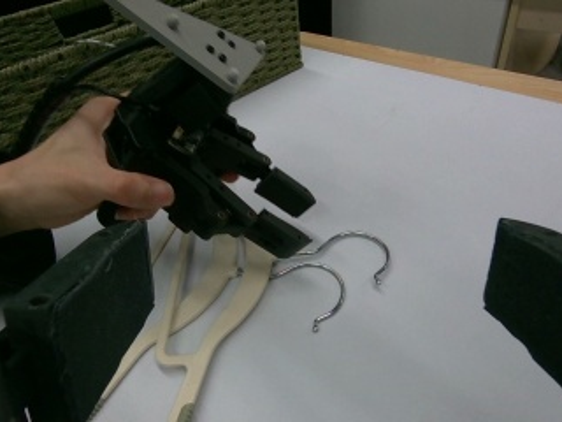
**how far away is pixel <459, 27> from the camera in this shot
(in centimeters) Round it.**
Its depth is about 137 cm.

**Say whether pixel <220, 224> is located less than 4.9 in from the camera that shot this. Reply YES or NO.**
NO

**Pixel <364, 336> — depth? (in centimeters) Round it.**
Roughly 22 cm.

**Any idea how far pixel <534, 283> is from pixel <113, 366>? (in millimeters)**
Just about 88 mm.

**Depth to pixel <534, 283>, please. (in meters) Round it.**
The camera is 0.08 m from pixel <534, 283>.

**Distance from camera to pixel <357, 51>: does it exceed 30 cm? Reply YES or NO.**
YES

